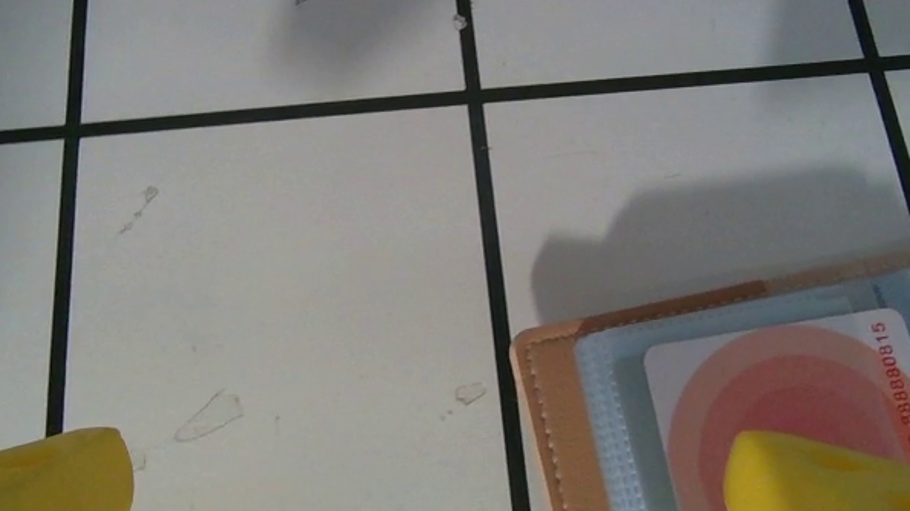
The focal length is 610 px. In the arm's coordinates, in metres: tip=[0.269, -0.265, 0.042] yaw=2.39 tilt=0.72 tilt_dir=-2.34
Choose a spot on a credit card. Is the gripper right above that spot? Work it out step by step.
Credit card: at (765, 400)
Where the gripper would land: (422, 444)
Error right in the image: about 0.068 m
Error up in the image: about 0.010 m
Image right, in the arm's axes = (cos(yaw), sin(yaw)) = (cos(2.39), sin(2.39)) = (-0.731, 0.683)
Image up, in the arm's axes = (-sin(yaw), cos(yaw)) = (-0.683, -0.731)
Move = error right * image right + error up * image up = 0.068 * (-0.731, 0.683) + 0.010 * (-0.683, -0.731) = (-0.057, 0.039) m
New position = tip + move = (0.269, -0.265) + (-0.057, 0.039) = (0.212, -0.226) m
Length of the move = sqrt((-0.057)^2 + 0.039^2) = 0.069 m
Lined up (within 0.02 m)? 0.069 >= 0.02, so no
